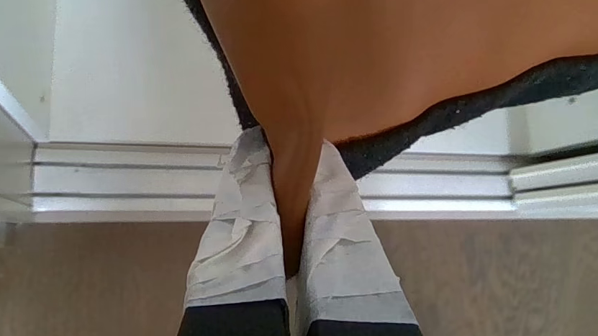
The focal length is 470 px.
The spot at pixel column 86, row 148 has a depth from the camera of 60.5 cm.
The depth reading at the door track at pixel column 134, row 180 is 62.6 cm.
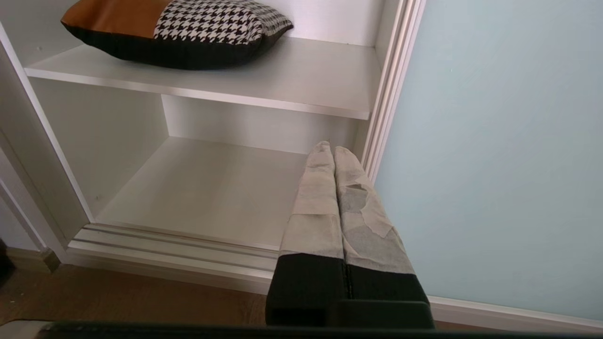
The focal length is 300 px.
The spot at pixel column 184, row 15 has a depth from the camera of 61.1 cm.
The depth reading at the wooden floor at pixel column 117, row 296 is 79.7 cm.
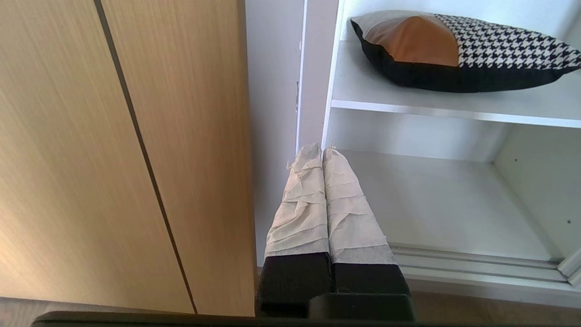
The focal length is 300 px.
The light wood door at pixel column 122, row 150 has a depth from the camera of 42.2 cm.
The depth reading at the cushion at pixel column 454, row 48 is 63.3 cm.
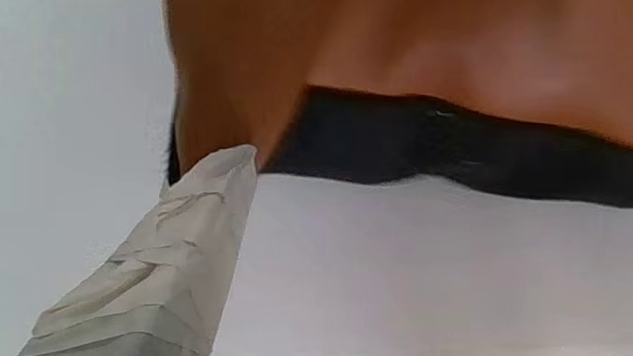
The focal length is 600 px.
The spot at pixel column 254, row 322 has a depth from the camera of 22.8 cm.
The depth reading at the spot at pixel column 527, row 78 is 18.8 cm.
